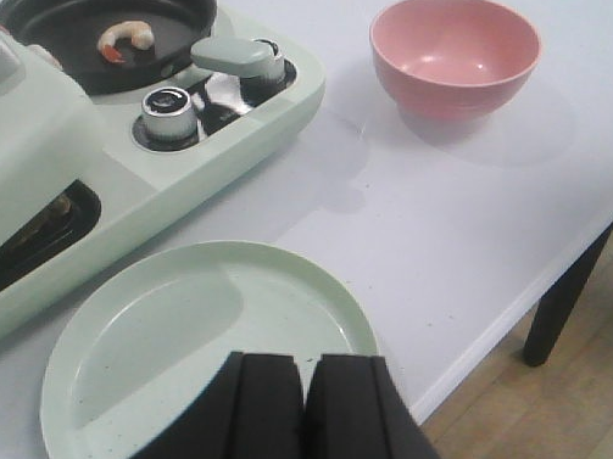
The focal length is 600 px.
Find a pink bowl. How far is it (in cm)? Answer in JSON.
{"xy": [451, 56], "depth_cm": 53.0}
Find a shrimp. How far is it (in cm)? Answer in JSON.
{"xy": [138, 32], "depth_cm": 46.1}
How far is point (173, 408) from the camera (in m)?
0.33
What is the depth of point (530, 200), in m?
0.45
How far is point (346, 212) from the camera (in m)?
0.44
